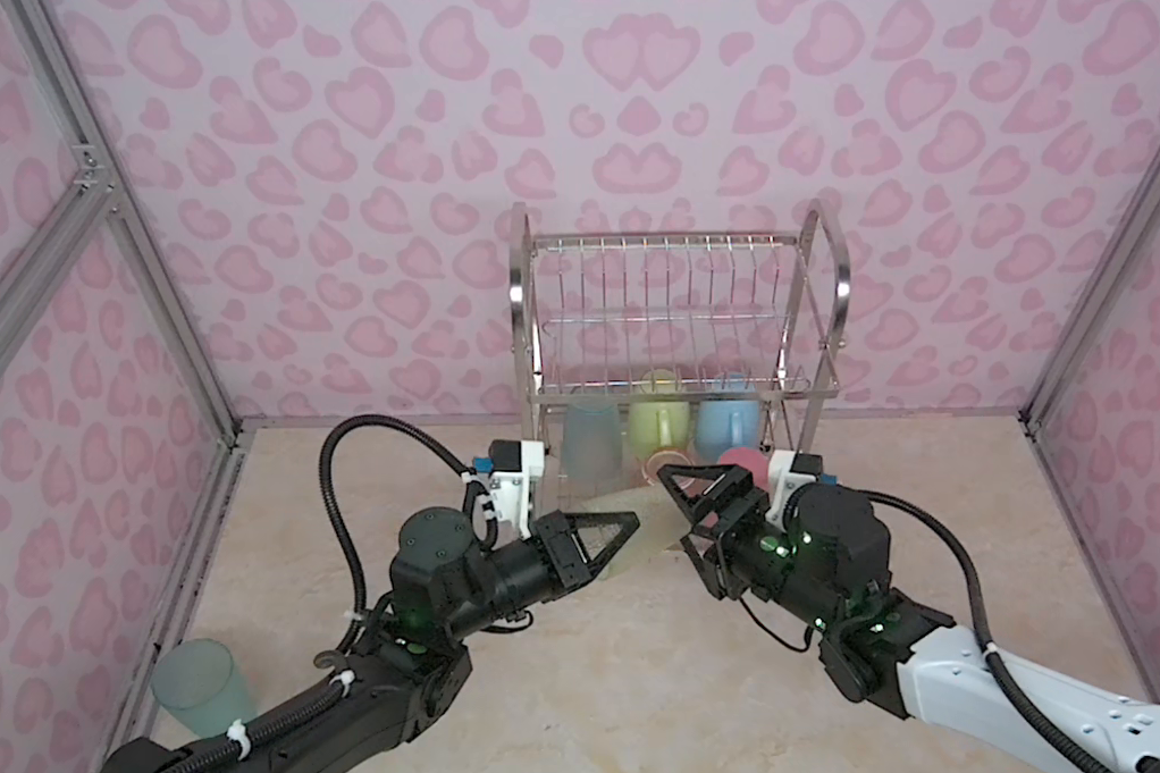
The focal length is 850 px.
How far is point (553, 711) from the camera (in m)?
0.95
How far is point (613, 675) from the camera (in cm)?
97.2
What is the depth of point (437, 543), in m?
0.64
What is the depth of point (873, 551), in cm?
62.7
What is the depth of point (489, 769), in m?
0.91
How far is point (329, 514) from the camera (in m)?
0.69
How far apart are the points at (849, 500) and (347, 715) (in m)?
0.40
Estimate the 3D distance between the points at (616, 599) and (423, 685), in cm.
43.7
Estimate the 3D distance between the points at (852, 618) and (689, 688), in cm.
33.6
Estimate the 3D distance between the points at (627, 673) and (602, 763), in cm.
11.0
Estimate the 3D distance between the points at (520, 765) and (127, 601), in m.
0.53
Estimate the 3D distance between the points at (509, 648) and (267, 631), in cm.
28.9
